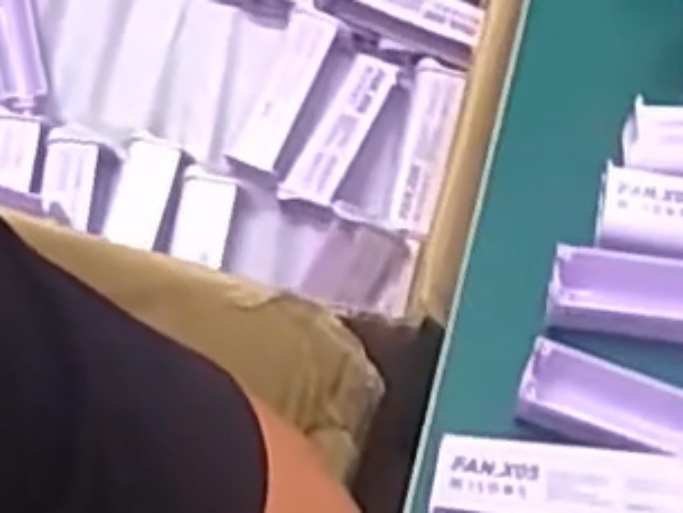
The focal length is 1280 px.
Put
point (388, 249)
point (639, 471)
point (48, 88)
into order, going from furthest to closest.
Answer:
point (48, 88) → point (388, 249) → point (639, 471)

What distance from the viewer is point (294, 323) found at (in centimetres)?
51.2

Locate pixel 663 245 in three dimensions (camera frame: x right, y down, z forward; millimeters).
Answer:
(128, -4, 501)

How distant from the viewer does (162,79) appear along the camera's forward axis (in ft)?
2.51

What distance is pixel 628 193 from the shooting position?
1.674ft

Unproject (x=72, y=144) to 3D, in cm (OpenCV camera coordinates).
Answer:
(-14.4, -6.0, 69.4)

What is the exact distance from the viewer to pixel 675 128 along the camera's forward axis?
518mm

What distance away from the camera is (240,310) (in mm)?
517

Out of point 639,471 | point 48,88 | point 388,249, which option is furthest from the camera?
point 48,88

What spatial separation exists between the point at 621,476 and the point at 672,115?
0.16 m

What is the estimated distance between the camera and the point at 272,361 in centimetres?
52.2

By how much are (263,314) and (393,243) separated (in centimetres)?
15.9

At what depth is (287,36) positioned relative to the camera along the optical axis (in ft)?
2.40

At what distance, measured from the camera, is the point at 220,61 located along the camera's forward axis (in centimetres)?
75.7

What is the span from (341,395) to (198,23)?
31.6 centimetres

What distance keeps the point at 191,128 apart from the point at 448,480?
354 millimetres

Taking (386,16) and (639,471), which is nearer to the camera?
(639,471)

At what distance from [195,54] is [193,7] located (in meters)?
0.03

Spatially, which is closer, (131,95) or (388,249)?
(388,249)

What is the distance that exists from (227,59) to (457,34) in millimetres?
140

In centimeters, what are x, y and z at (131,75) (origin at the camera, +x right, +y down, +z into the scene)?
(-12.6, -10.9, 77.1)

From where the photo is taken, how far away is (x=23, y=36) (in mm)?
747

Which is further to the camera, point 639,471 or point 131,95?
point 131,95
